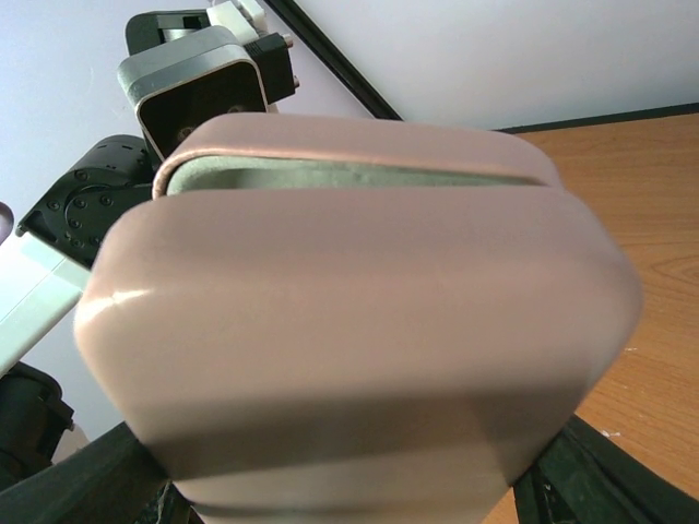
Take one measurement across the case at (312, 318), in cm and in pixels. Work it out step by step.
Actual size ≈ 6.6 cm
Edges: (75, 318), (638, 318)
Size in pixels = 638 − 75 = 563 px
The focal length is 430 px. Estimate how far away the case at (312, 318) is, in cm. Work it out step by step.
Distance from the camera = focal length × actual size / size in pixels = 430 × 6.6 / 563 = 5.0 cm
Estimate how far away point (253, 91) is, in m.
0.150
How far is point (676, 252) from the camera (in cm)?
40.4
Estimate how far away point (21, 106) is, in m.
0.612
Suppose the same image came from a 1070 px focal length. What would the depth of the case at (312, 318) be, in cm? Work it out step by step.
Distance from the camera = focal length × actual size / size in pixels = 1070 × 6.6 / 563 = 12.5 cm
